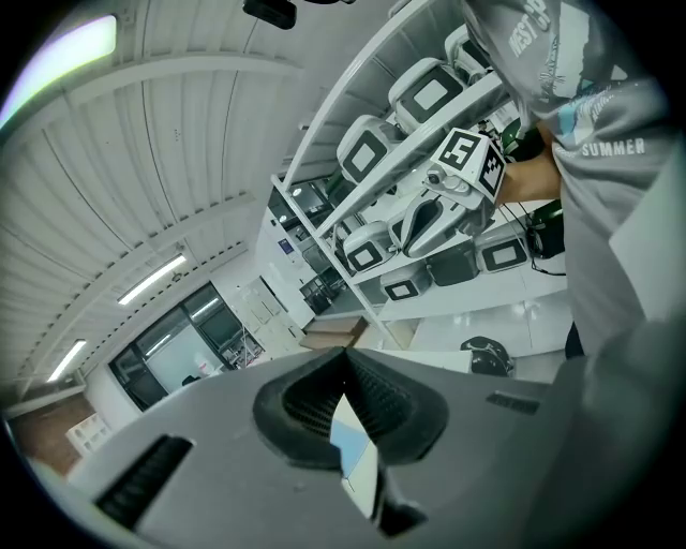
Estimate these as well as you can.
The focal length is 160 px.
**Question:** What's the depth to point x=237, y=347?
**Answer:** approx. 3.276 meters

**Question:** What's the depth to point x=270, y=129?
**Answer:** approx. 1.389 meters

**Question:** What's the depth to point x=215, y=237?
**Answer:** approx. 2.625 meters

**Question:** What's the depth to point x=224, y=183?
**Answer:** approx. 1.716 meters

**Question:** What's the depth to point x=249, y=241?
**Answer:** approx. 3.598 meters

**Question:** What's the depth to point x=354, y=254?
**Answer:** approx. 1.037 meters

